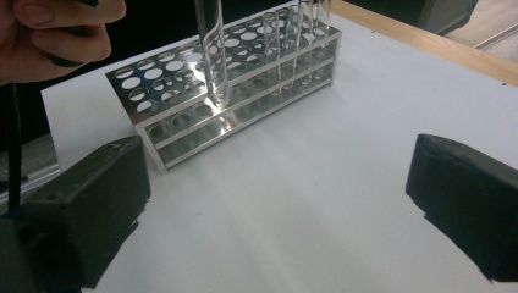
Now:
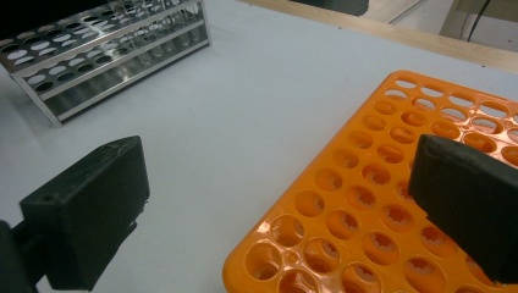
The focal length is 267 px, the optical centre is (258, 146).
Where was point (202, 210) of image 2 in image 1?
out of view
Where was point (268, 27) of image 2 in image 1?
[401, 68]
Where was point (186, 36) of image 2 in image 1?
[309, 75]
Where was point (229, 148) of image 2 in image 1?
[376, 262]
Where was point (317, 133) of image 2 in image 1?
hidden
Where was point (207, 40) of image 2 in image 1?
[329, 79]
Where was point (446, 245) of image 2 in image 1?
out of view
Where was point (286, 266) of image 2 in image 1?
out of view
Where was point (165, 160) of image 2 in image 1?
[292, 261]
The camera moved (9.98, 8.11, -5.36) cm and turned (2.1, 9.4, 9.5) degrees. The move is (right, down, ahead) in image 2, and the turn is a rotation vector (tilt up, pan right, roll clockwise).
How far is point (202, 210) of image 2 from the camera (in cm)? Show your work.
In image 1: out of view, so can't triangulate
Depth ≈ 22.0 cm
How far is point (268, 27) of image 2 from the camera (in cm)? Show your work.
In image 1: (401, 68)
Lens distortion: small
With the camera's turn undone = (401, 68) rotated by (-2.1, -9.4, -9.5) degrees = (335, 66)
Parallax in x = 335 − 268 = 67 px
Pixels from centre = 335 − 258 = 77 px
Depth = (focal length × move right − pixels from centre × move ahead) ÷ parallax = (267 × 9.98 − 77 × (-5.36)) ÷ 67 = (2664.66 − (-412.72)) ÷ 67 = 3077.38 ÷ 67 = 45.9 cm
